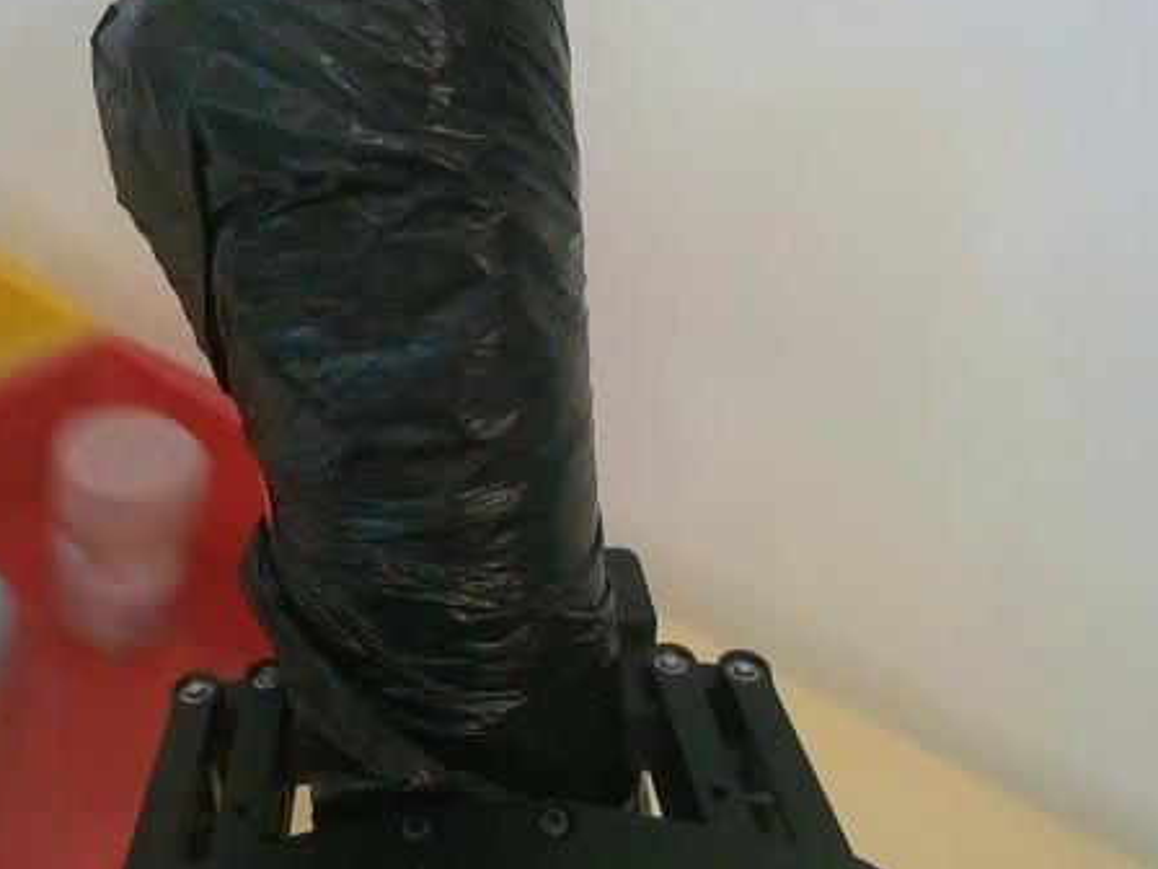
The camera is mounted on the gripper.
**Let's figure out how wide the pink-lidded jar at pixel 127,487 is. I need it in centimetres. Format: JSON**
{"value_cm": 4.7}

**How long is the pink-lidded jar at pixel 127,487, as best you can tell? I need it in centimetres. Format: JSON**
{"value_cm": 8.8}

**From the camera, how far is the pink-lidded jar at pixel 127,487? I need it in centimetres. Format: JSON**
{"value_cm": 33.2}

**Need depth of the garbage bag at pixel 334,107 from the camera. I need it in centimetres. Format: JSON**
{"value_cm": 10.0}

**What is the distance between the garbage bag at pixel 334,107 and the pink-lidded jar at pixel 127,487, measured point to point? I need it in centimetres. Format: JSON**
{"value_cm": 25.7}

